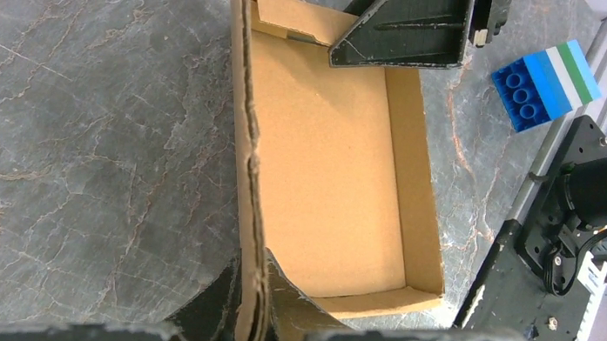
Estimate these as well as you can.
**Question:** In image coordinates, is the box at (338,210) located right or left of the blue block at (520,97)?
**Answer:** left

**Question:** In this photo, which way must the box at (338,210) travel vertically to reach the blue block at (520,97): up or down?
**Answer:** up

